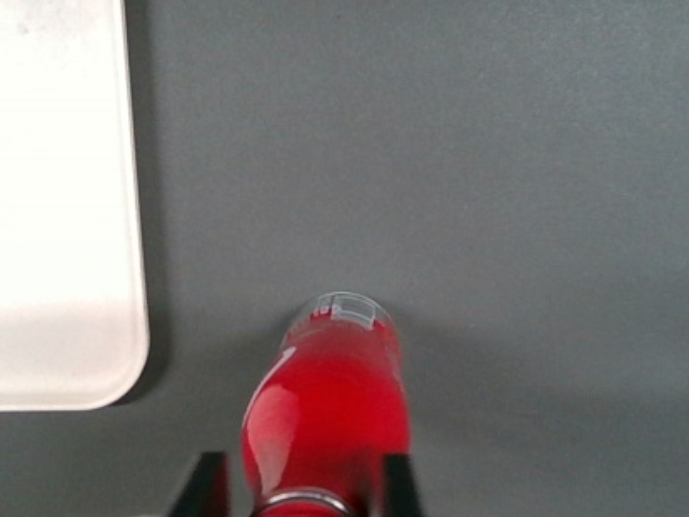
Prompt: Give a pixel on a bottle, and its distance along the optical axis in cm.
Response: [331, 399], 17.6 cm

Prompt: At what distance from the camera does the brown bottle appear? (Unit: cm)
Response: not found

